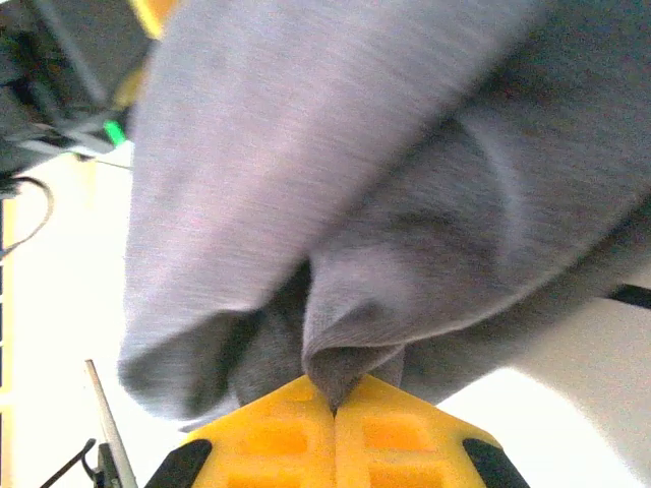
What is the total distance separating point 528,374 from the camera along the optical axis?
96mm

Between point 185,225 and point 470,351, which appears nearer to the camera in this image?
point 185,225

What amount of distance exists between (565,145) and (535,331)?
1.77 inches

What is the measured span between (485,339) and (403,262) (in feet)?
0.144

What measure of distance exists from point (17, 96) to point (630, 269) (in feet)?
0.710

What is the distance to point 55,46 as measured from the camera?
16.4 centimetres

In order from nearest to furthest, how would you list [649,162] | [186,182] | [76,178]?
[649,162]
[186,182]
[76,178]

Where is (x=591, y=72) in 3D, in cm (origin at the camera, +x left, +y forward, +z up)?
(-4.9, 7.3, 3.2)

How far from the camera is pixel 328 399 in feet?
0.248

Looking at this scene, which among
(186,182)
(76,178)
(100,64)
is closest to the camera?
(186,182)

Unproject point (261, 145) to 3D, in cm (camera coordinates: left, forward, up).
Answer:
(1.2, 7.8, 2.0)

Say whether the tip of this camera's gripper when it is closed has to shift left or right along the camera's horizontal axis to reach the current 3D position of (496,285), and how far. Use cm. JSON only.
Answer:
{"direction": "right", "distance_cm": 3.3}

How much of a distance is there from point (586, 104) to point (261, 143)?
0.061 meters

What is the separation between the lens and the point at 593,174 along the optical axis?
0.073 metres

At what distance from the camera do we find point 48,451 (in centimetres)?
67.9

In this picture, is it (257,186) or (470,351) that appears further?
(470,351)

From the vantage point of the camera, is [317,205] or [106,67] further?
[106,67]

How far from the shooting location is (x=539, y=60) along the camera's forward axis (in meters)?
0.074

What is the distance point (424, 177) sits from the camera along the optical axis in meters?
0.079

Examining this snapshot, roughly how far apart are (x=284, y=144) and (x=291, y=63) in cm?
1.5

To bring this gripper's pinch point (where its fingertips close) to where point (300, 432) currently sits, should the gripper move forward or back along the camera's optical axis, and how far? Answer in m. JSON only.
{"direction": "back", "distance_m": 0.023}

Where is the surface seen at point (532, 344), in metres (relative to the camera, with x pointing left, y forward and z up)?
(-0.050, 0.096, -0.023)

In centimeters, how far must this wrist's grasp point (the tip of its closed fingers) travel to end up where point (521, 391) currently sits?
4.6

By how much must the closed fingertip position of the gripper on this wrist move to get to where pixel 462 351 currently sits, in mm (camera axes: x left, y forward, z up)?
(-36, 19, 6)

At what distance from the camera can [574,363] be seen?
0.088 meters

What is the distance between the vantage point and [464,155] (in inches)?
3.08
